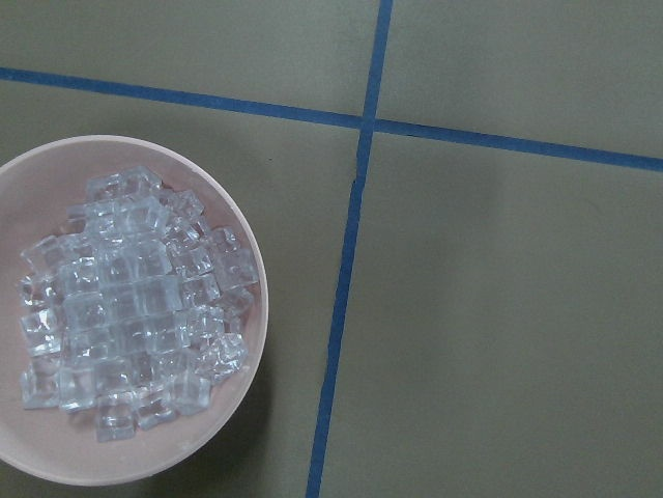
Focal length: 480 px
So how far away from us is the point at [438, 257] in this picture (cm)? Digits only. 37.1
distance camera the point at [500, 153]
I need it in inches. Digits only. 14.8
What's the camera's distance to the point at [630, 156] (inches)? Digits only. 14.7
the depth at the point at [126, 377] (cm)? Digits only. 31.8
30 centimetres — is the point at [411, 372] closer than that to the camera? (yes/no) no
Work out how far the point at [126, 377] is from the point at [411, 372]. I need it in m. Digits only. 0.203
